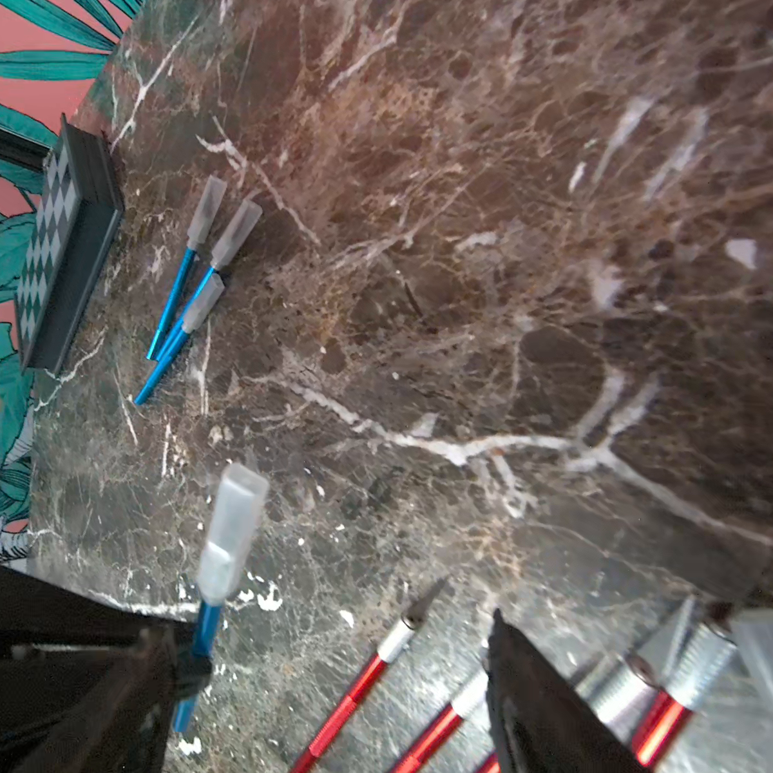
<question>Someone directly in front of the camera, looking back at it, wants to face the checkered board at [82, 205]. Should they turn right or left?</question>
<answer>Right</answer>
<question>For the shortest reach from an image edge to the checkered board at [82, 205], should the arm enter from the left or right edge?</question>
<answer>Left</answer>
